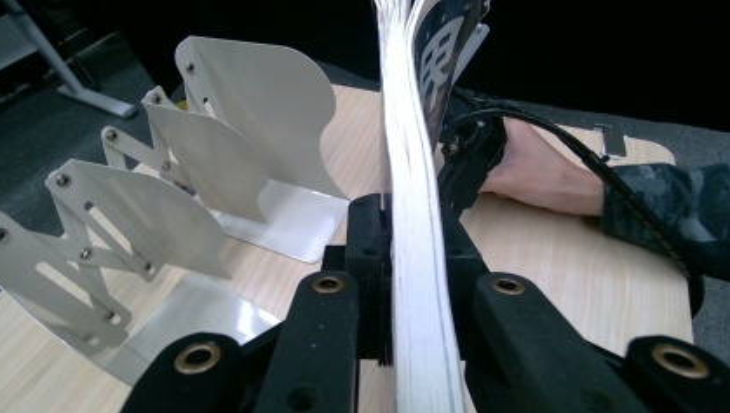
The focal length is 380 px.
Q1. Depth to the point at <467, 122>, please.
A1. 31.4 centimetres

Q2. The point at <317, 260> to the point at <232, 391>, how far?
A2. 31.5 centimetres

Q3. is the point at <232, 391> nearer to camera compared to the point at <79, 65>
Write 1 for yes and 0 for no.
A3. 1

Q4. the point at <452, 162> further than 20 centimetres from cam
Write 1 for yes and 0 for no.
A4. 1

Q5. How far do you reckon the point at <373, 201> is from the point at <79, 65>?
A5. 246.7 centimetres

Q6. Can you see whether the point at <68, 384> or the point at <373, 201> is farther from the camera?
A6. The point at <68, 384>

